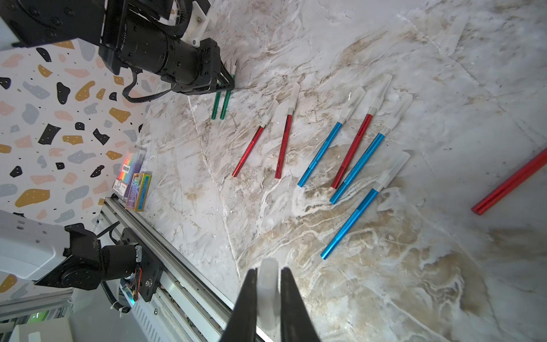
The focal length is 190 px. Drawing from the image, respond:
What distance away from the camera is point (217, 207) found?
13.57 inches

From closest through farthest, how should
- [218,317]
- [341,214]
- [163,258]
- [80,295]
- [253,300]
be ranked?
[253,300]
[341,214]
[218,317]
[163,258]
[80,295]

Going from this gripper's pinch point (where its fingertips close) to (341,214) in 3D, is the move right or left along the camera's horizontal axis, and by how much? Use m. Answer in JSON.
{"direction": "right", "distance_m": 0.085}

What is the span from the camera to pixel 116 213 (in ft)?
1.864

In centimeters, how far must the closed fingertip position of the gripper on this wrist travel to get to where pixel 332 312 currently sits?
16.5

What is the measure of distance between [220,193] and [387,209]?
0.256m

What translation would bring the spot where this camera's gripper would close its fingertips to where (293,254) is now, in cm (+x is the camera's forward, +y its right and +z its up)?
(15.4, 3.1, -5.1)

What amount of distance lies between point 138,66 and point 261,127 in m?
0.183

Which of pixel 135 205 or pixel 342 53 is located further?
pixel 135 205

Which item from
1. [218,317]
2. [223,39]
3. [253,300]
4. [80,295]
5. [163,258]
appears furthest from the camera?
[80,295]

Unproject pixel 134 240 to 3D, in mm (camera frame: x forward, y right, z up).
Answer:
(454, -321, -156)

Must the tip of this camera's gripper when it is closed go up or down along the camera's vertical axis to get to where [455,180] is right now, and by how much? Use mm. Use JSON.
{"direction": "up", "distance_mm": 41}

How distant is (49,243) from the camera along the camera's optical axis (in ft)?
0.949

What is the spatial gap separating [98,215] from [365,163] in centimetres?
78.7

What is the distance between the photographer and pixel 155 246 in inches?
16.54

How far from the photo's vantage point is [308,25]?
0.332 meters

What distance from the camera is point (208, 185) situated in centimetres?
37.0

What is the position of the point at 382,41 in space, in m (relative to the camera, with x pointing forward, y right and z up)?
(0.255, 0.150, 0.159)

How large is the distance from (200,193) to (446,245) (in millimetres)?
361

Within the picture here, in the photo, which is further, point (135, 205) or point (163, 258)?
point (135, 205)

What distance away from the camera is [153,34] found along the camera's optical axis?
0.239 metres

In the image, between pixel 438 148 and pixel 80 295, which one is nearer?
pixel 438 148

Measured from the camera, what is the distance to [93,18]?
0.192 meters

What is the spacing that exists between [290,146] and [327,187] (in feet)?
0.275

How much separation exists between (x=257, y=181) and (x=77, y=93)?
0.604m

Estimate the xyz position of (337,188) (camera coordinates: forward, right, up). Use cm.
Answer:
(23.9, 8.4, -2.2)

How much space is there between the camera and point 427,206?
18.9cm
